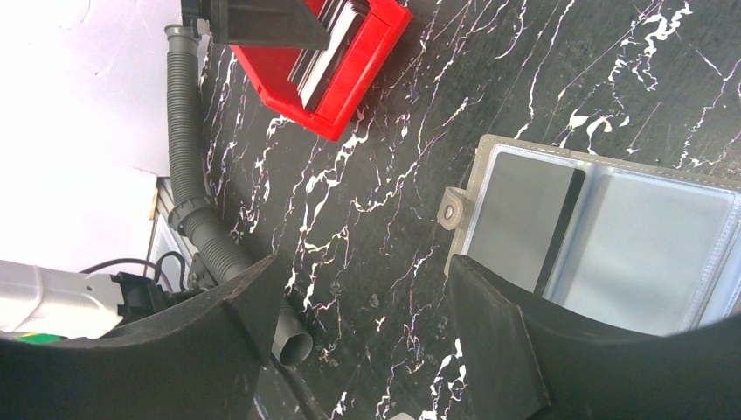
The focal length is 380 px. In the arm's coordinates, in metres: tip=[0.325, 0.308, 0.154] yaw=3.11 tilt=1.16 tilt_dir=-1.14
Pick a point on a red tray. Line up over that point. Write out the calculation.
Red tray: at (266, 63)
Where the gripper would land: (505, 256)
Offset right in the picture ≈ -0.186 m
Offset up in the picture ≈ 0.169 m
Picture right, in the arm's axes = (cos(yaw), sin(yaw)) = (cos(3.11), sin(3.11)) = (-1.000, 0.032)
Picture up, in the arm's axes = (-sin(yaw), cos(yaw)) = (-0.032, -1.000)
Move = offset right × picture right + offset up × picture up = -0.186 × (-1.000, 0.032) + 0.169 × (-0.032, -1.000) = (0.181, -0.175) m
Target = tip + move = (0.325, 0.308) + (0.181, -0.175) = (0.506, 0.133) m
Length of the move = √(0.181² + (-0.175)²) = 0.252 m
Lined up already (within 0.02 m)? 0.252 ≥ 0.02, so no
